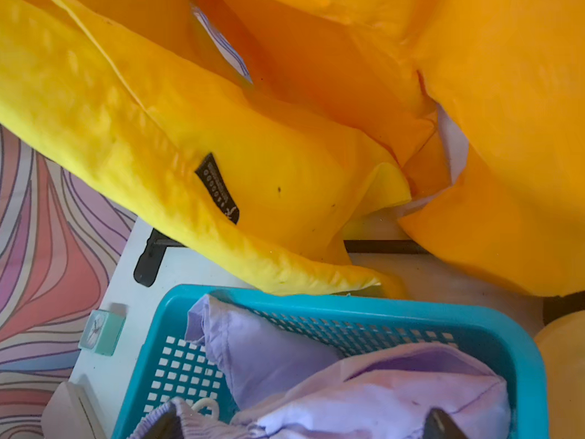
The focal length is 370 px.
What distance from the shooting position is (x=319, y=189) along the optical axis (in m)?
0.272

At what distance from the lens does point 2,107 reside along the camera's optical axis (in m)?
0.126

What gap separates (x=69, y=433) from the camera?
539 mm

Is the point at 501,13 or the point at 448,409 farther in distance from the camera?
the point at 448,409

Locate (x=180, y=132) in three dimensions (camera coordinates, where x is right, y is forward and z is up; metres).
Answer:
(-0.050, 0.168, 0.036)

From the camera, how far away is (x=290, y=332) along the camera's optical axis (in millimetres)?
338

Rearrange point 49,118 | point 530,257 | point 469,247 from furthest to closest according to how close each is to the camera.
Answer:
point 469,247 → point 530,257 → point 49,118

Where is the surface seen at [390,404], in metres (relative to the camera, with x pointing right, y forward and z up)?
(0.052, 0.194, -0.091)

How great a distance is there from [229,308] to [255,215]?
141 mm

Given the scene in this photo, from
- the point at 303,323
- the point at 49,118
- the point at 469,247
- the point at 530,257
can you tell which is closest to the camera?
the point at 49,118

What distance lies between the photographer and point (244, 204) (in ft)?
0.689

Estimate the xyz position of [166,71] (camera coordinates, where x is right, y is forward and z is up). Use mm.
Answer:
(-56, 167, 61)

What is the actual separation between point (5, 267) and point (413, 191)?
0.672m

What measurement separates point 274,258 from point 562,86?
14.5cm

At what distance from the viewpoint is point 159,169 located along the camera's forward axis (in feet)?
0.529

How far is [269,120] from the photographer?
22.5 cm

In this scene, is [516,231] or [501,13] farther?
[516,231]

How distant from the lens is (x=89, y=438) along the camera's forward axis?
51.9cm

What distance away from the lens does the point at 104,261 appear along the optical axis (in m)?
0.768

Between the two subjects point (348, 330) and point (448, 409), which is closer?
point (448, 409)

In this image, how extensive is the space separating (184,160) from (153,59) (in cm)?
4.2

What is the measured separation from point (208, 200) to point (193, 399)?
0.307 metres

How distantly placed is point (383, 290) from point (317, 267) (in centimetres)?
9.3
